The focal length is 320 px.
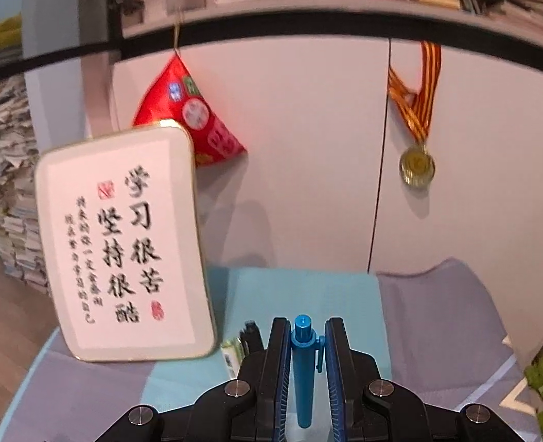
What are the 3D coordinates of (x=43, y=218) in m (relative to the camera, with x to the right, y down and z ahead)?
(-0.256, -0.009, 0.287)

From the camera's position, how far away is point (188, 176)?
296 mm

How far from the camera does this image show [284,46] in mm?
442

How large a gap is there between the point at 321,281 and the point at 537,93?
464 mm

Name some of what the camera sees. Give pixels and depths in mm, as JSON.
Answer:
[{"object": "blue pen", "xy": [304, 372], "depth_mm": 126}]

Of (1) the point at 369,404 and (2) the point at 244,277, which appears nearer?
(1) the point at 369,404

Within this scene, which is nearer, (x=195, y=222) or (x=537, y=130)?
(x=195, y=222)

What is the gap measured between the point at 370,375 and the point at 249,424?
0.04 m

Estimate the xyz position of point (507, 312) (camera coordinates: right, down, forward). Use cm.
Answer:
(53.5, 20.2, 55.4)

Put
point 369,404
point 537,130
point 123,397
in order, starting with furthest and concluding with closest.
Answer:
point 537,130 > point 123,397 > point 369,404

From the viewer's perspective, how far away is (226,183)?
0.59 m

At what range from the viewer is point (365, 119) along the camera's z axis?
0.47 metres

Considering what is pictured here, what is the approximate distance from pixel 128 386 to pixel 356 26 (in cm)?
56.8

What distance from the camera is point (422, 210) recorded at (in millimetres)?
514

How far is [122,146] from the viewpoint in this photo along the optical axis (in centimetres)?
28.9

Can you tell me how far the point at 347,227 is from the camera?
0.57 metres

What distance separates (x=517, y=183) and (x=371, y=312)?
36.3 cm

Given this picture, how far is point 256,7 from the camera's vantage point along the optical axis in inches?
17.05
